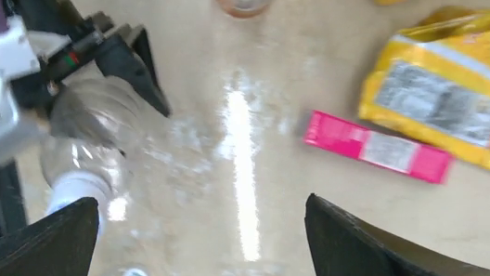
Is the pink packet at (x=419, y=161) narrow enough to fit in a gripper that opens to 5.2 cm?
Answer:
yes
Which vertical direction in the frame gets the yellow snack packet at (x=428, y=89) over to the pink packet at (x=419, y=161)?
Answer:
down
Move the yellow snack packet at (x=428, y=89), not the camera: which way, horizontally, gets it centred in the image?
Answer:
left
